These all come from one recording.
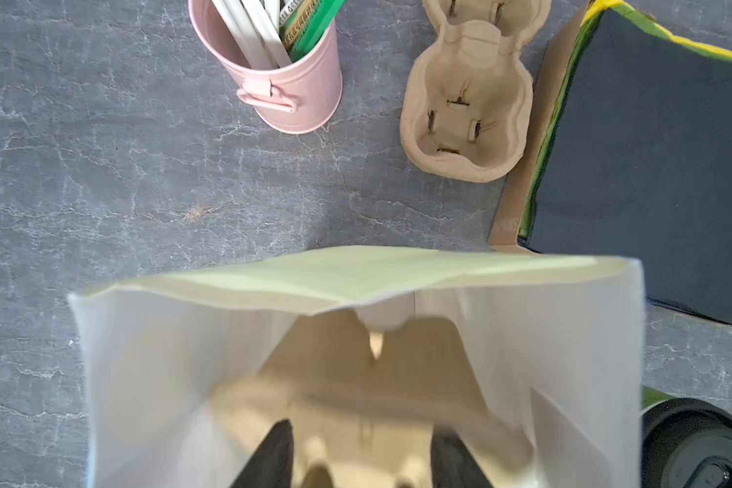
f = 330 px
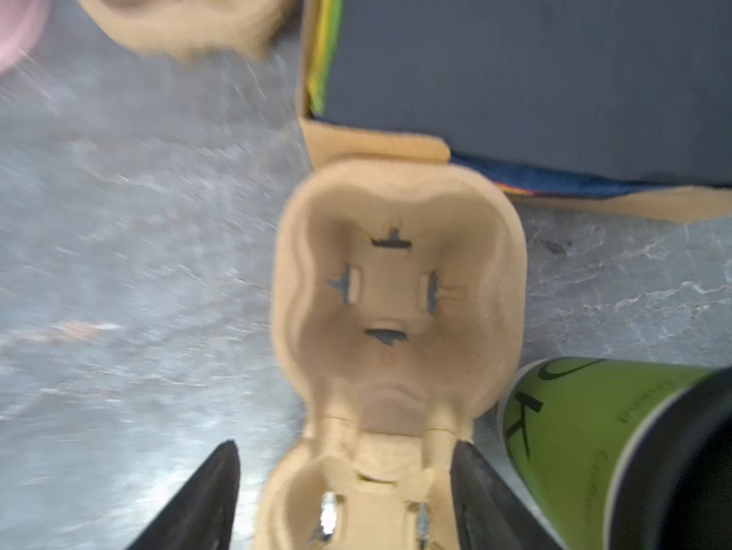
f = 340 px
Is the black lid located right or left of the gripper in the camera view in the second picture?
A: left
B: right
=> B
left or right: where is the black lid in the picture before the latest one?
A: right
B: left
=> A
